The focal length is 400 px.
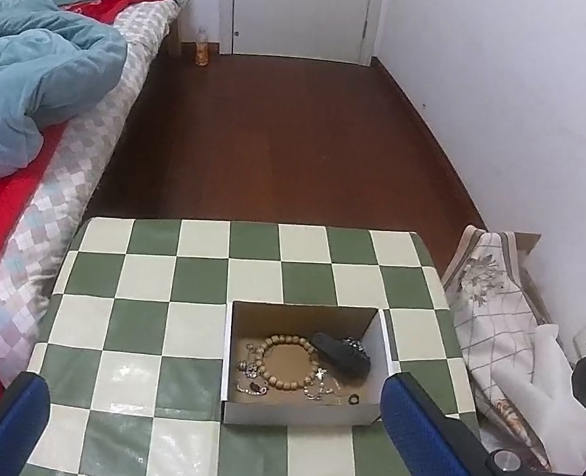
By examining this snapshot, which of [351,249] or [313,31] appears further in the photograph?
[313,31]

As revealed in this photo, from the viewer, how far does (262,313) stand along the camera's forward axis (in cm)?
45.6

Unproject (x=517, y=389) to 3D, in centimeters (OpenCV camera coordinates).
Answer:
(48.7, 30.0, 70.9)

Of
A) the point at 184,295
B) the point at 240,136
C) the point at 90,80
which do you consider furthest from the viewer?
the point at 240,136

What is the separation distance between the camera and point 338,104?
76.74 inches

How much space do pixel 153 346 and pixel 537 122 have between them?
1183 millimetres

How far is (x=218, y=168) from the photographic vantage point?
4.736ft

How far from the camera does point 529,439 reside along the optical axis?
0.644m

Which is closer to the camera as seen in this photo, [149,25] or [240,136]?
[149,25]

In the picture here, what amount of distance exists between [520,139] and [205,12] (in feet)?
5.904

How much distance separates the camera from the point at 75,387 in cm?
39.7

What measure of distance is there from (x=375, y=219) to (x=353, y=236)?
2.502 feet

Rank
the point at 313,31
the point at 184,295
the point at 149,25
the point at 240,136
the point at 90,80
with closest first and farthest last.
the point at 184,295 → the point at 90,80 → the point at 149,25 → the point at 240,136 → the point at 313,31

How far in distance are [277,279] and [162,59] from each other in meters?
2.054

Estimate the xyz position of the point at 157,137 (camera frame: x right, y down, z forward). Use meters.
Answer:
(-0.538, -0.416, 1.538)

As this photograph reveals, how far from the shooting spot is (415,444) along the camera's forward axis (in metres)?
0.092

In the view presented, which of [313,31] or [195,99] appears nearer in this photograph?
[195,99]

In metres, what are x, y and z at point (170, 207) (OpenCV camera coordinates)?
(-0.396, -0.103, 1.269)

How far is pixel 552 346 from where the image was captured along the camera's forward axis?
28.94 inches

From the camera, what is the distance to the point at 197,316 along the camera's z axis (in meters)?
0.497

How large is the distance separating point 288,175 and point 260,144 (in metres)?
0.226

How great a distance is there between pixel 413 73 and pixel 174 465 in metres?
1.994

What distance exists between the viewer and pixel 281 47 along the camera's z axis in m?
2.265
